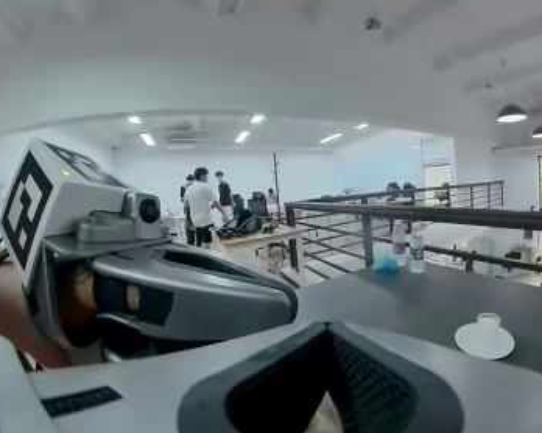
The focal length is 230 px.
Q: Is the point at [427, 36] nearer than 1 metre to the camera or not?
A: nope
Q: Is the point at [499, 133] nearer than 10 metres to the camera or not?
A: yep
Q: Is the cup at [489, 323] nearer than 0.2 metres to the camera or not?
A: nope
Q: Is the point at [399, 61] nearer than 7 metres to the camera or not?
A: yep
